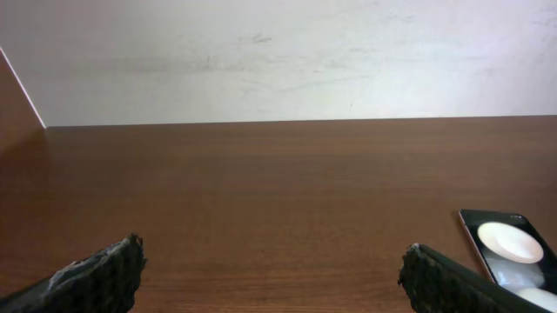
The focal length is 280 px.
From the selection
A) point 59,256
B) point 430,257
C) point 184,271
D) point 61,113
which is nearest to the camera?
point 430,257

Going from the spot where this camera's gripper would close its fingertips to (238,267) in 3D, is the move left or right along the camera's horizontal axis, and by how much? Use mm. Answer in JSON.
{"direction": "left", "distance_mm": 42}

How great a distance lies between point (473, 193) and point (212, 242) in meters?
0.346

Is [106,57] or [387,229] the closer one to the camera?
[387,229]

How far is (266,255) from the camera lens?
1.000 feet

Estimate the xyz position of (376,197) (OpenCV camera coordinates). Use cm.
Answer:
(13.1, 5.5, 37.9)

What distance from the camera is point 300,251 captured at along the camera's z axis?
1.008 feet

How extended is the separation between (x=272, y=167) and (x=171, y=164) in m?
0.175

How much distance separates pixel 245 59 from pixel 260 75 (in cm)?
4.2

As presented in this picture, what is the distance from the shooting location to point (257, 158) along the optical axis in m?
0.484

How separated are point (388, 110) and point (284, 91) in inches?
9.03

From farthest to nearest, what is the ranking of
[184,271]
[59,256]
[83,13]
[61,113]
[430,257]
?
1. [61,113]
2. [83,13]
3. [59,256]
4. [184,271]
5. [430,257]

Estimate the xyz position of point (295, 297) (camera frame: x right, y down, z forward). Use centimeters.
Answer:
(1.5, 13.0, 26.0)

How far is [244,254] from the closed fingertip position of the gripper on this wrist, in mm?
227

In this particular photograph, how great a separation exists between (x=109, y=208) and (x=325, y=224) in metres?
0.293

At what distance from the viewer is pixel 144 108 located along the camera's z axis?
2.064 ft

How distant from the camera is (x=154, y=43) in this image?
560 millimetres

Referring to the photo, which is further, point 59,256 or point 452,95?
point 452,95

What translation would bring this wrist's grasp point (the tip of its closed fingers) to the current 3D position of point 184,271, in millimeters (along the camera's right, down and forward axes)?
(-96, 85, 195)

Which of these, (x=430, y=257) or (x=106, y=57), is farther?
(x=106, y=57)

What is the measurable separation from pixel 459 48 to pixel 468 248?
1.379ft

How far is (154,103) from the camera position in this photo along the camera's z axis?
62.2 centimetres

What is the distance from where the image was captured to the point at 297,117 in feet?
2.054

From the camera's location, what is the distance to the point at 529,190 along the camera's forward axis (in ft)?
1.241

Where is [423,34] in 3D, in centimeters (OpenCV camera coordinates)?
(27.5, -23.4, 53.4)

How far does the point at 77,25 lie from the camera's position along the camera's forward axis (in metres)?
0.550

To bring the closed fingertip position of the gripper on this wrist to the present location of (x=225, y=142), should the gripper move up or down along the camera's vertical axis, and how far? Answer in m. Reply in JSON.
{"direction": "up", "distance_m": 0.062}
